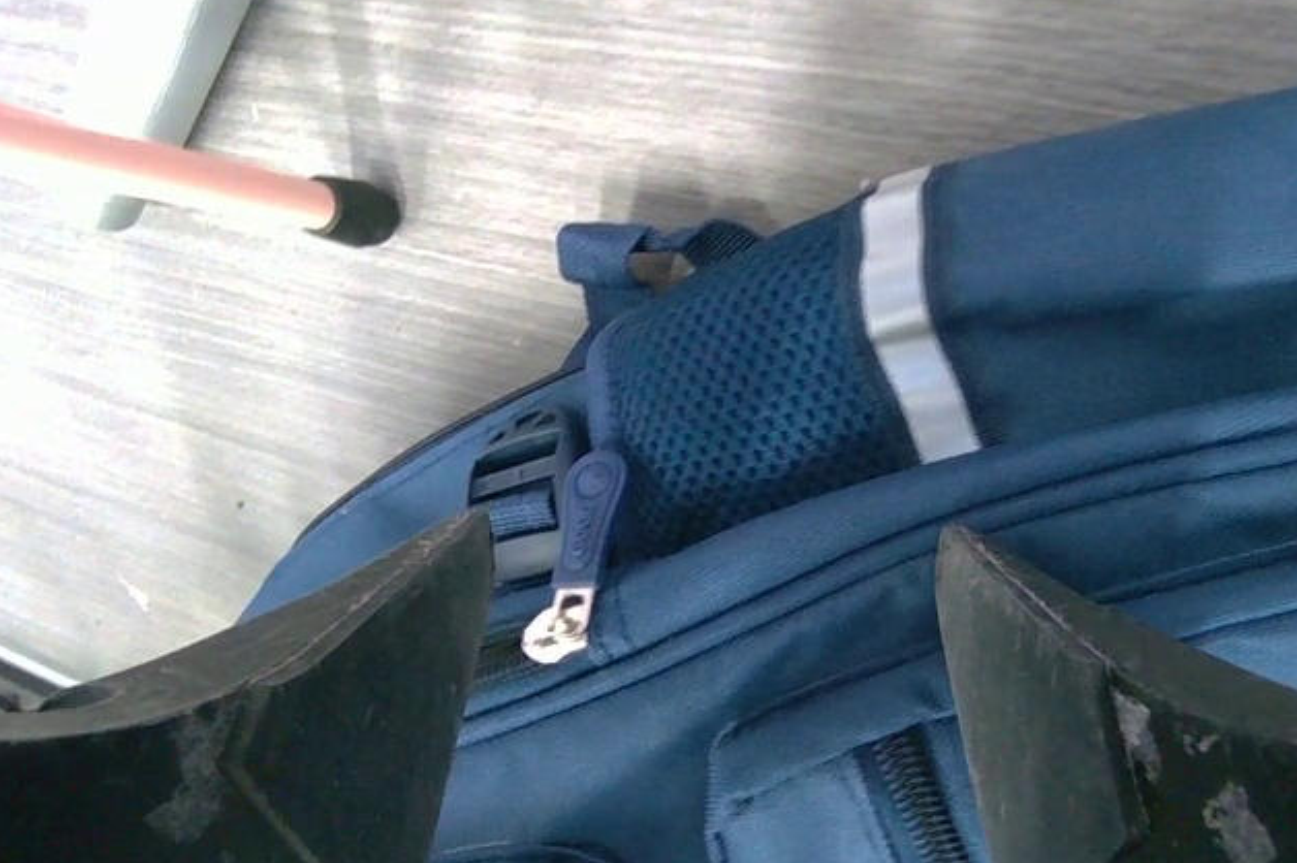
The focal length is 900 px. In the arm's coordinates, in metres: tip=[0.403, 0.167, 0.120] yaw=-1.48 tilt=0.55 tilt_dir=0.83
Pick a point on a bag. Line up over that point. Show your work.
Bag: at (1186, 345)
Going straight down, the gripper lands at: (763, 465)
Offset right in the picture ≈ 0.069 m
Offset up in the picture ≈ 0.027 m
Picture right, in the arm's axes = (cos(yaw), sin(yaw)) = (cos(-1.48), sin(-1.48)) = (0.091, -0.996)
Picture up, in the arm's axes = (-sin(yaw), cos(yaw)) = (0.996, 0.091)
Move = offset right × picture right + offset up × picture up = 0.069 × (0.091, -0.996) + 0.027 × (0.996, 0.091) = (0.033, -0.066) m
Target = tip + move = (0.403, 0.167) + (0.033, -0.066) = (0.436, 0.101) m
Distance to move = √(0.033² + (-0.066)²) = 0.074 m
Lined up before moving (within 0.02 m)? 0.074 ≥ 0.02, so no
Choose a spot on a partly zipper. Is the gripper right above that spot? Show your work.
Partly zipper: at (899, 752)
Going straight down, the gripper lands at: (763, 465)
Offset right in the picture ≈ 0.036 m
Offset up in the picture ≈ -0.034 m
Picture right, in the arm's axes = (cos(yaw), sin(yaw)) = (cos(-1.48), sin(-1.48)) = (0.091, -0.996)
Picture up, in the arm's axes = (-sin(yaw), cos(yaw)) = (0.996, 0.091)
Move = offset right × picture right + offset up × picture up = 0.036 × (0.091, -0.996) + (-0.034) × (0.996, 0.091) = (-0.031, -0.039) m
Target = tip + move = (0.403, 0.167) + (-0.031, -0.039) = (0.372, 0.128) m
Distance to move = √((-0.031)² + (-0.039)²) = 0.050 m
Lined up (within 0.02 m)? 0.050 ≥ 0.02, so no
